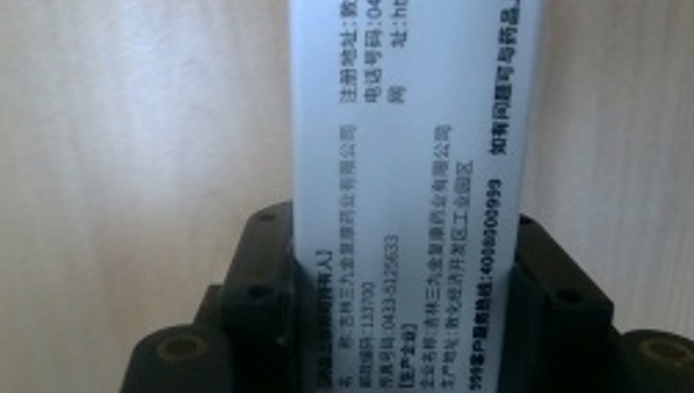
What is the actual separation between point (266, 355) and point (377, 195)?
2.5 cm

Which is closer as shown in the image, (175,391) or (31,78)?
(175,391)

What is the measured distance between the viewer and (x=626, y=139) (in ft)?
0.667

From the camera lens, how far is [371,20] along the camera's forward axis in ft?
0.239

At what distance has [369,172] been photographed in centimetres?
7.8

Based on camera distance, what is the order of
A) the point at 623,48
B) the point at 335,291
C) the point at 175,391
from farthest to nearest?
1. the point at 623,48
2. the point at 335,291
3. the point at 175,391

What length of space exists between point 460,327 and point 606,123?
14.3 centimetres

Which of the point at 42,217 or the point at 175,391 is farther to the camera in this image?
the point at 42,217

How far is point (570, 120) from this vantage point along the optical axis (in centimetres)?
20.1

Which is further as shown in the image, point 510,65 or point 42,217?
point 42,217

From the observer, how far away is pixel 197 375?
6.5cm

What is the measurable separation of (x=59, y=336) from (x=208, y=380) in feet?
0.634

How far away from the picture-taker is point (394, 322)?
0.084 metres

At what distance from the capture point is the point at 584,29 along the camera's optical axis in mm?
192

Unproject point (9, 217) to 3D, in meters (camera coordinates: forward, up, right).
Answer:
(0.211, -0.007, -0.121)

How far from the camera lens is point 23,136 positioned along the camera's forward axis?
202 millimetres

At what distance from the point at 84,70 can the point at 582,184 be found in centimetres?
17.0

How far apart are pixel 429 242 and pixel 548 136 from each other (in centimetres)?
13.7

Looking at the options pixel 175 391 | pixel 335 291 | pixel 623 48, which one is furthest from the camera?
pixel 623 48

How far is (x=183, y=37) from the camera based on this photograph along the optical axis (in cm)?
19.2

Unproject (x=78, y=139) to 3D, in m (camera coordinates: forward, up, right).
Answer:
(0.202, 0.019, -0.091)

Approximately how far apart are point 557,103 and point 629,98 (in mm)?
23

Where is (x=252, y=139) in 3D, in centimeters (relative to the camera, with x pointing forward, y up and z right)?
(20.3, 1.9, -3.2)
